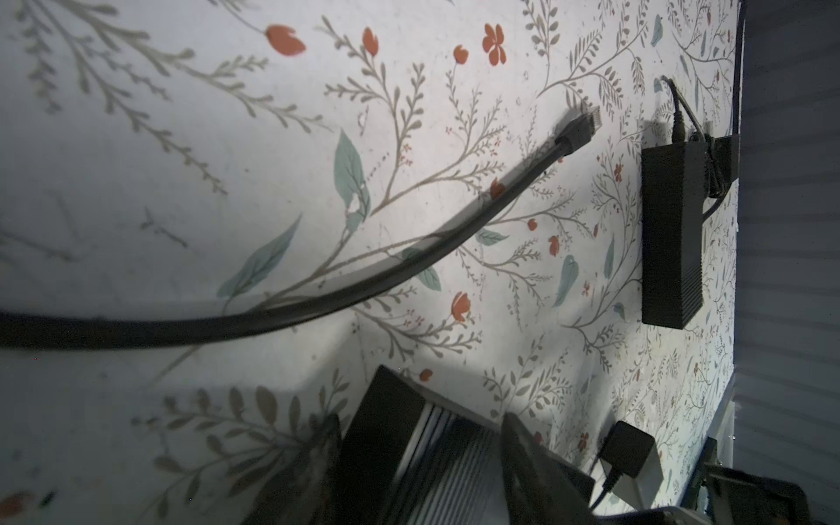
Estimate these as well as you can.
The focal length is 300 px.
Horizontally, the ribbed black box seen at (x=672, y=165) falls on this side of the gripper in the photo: right
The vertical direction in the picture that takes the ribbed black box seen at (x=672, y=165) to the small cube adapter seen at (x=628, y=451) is down.
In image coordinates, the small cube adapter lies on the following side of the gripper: right.
